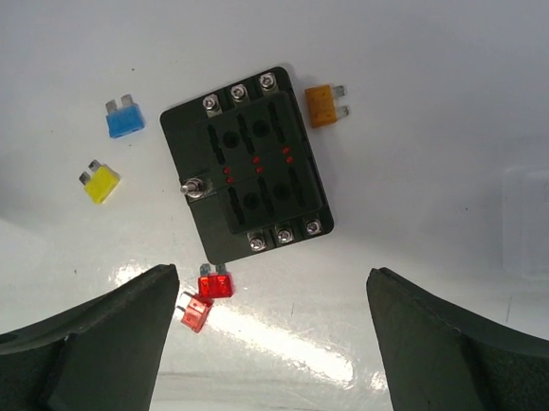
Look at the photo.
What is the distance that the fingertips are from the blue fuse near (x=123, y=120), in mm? roughly 119 millimeters
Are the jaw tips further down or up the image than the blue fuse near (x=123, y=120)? down
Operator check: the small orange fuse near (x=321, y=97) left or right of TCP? right
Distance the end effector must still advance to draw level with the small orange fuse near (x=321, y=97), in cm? roughly 8.2 centimeters
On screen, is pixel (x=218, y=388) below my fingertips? yes
